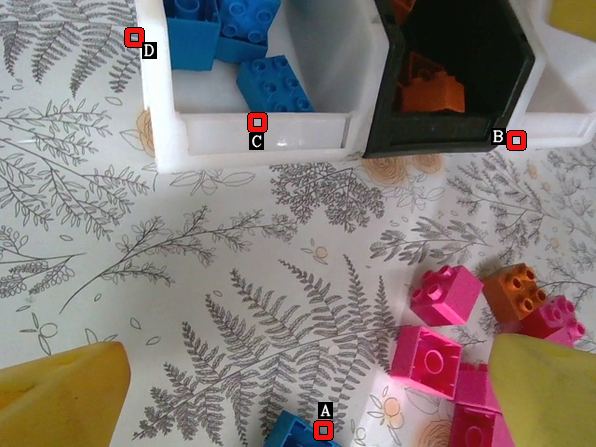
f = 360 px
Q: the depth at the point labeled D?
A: about 227 mm
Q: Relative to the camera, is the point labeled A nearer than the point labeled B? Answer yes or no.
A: yes
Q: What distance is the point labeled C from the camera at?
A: about 188 mm
